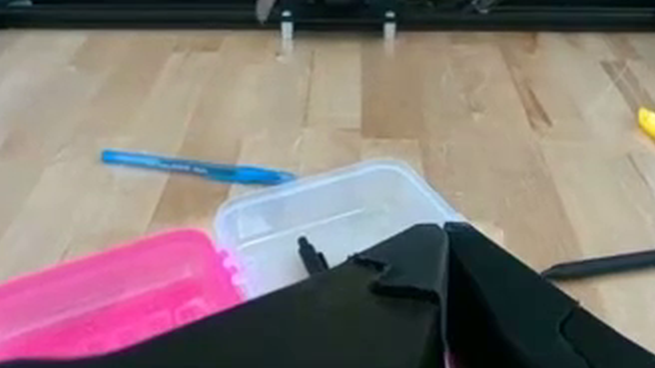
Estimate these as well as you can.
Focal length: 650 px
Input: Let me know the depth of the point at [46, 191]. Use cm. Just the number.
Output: 46.9
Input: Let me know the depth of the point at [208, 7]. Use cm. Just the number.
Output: 70.2
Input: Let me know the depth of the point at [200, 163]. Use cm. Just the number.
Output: 49.5
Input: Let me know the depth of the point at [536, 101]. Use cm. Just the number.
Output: 55.4
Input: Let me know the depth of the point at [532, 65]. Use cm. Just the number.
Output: 61.0
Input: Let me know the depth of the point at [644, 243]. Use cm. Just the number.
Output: 41.0
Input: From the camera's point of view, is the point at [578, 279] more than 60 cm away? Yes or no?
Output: no
